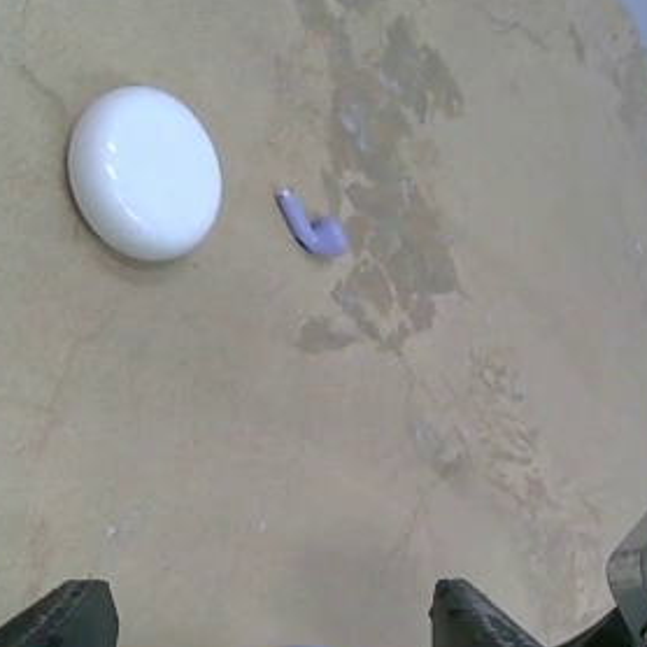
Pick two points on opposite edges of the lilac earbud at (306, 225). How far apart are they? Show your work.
Real size ≈ 2.9 cm
Endpoints: (279, 209), (347, 250)
Size in the image = √((347 - 279)² + (250 - 209)²) = 79 px
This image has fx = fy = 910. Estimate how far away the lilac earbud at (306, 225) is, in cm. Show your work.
Distance from the camera = focal length × real size / size in the image = 910 × 2.9 / 79 = 33.4 cm
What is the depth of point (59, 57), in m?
0.26
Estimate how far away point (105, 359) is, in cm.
26.6
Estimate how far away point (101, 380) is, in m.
0.27
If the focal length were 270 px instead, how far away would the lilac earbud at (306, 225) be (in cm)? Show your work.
Distance from the camera = focal length × real size / size in the image = 270 × 2.9 / 79 = 9.9 cm
